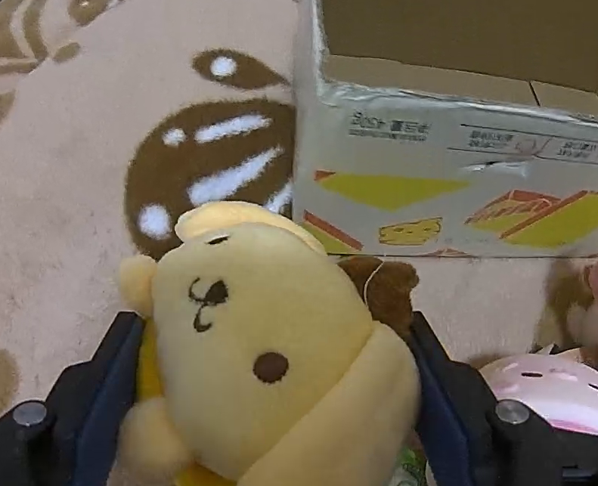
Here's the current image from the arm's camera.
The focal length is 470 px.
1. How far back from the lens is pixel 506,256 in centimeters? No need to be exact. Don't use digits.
twenty-three centimetres
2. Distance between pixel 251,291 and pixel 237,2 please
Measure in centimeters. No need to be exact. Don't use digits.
thirty-one centimetres
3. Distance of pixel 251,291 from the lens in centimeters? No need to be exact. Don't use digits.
ten centimetres
